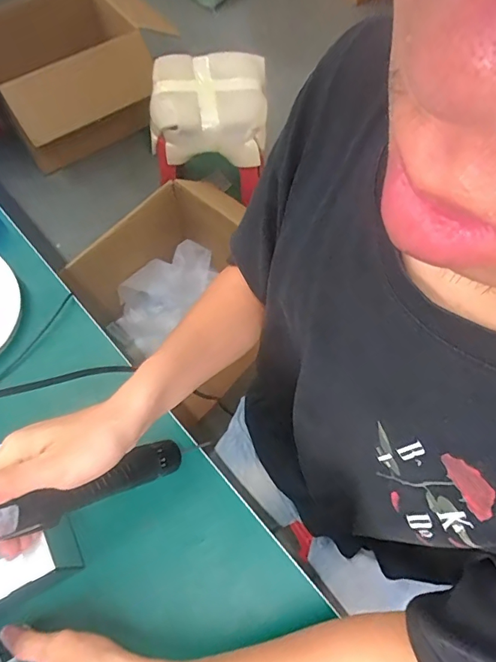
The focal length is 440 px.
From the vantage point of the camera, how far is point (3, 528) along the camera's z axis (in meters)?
0.301

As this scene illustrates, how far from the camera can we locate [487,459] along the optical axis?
23.3 centimetres

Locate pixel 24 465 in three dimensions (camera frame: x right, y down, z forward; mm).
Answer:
(-154, 92, 306)

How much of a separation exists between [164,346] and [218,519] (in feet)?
0.617

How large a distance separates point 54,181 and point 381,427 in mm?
1722

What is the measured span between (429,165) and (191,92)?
126.0cm

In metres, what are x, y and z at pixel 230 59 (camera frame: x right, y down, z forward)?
(-0.048, -0.760, 1.247)

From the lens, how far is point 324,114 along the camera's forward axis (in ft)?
0.958

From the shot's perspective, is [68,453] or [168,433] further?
[168,433]

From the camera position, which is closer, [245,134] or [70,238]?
[245,134]

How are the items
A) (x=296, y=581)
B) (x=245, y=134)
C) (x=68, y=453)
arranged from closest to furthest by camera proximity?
(x=68, y=453), (x=296, y=581), (x=245, y=134)

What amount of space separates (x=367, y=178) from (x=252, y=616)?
1.297 feet

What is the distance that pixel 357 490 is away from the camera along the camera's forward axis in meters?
0.399

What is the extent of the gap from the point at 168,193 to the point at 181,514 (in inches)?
36.35

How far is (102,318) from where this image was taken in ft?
4.216

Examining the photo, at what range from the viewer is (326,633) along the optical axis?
0.365m

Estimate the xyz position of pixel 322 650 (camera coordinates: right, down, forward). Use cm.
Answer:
(5.9, 25.2, 35.2)

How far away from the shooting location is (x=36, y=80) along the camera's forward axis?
131.0 cm

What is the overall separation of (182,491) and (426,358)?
12.40 inches

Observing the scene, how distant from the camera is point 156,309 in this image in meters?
1.308

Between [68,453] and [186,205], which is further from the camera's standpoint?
[186,205]

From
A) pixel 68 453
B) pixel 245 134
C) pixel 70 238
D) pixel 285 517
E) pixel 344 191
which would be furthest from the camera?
pixel 70 238

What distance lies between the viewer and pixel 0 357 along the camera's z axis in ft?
1.697
